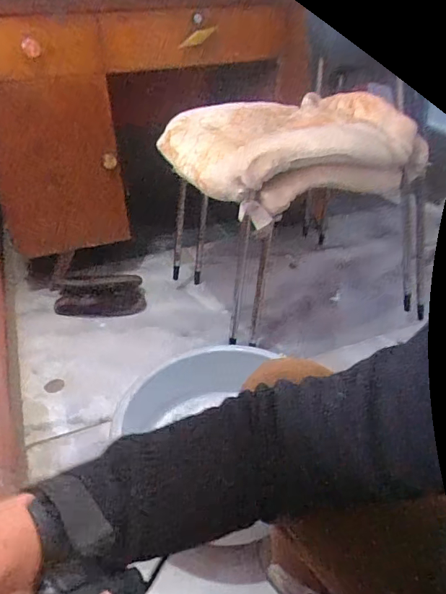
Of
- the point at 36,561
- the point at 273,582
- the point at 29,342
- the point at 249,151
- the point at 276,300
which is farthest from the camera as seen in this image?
the point at 276,300

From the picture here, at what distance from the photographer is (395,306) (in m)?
1.23

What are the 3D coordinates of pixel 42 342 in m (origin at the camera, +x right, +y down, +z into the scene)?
(-0.451, 0.115, 1.167)

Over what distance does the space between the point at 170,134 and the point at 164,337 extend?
0.51 m

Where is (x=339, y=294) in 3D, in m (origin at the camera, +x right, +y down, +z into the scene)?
(0.331, -0.007, 1.325)

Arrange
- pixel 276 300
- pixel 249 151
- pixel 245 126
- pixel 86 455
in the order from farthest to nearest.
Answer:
1. pixel 276 300
2. pixel 245 126
3. pixel 86 455
4. pixel 249 151

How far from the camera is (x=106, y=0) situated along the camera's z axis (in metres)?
0.92

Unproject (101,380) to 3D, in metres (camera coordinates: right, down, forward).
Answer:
(-0.280, 0.192, 1.073)

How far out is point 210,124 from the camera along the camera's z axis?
3.480ft

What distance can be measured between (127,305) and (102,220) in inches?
12.34

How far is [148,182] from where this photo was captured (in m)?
1.35

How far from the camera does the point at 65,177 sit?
50.07 inches

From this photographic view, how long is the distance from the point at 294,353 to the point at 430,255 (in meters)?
0.41

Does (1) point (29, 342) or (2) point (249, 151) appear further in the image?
(1) point (29, 342)

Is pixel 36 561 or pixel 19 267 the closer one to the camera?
pixel 36 561

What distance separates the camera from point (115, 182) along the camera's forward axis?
1.33 metres

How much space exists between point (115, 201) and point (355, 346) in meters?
0.80

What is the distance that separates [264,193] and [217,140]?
8.40 inches

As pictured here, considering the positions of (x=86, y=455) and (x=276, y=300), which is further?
(x=276, y=300)

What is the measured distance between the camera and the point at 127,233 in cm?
146.8

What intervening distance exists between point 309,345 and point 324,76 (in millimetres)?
620

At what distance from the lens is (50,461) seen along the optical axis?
2.976 feet

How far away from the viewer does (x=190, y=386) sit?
0.92 meters
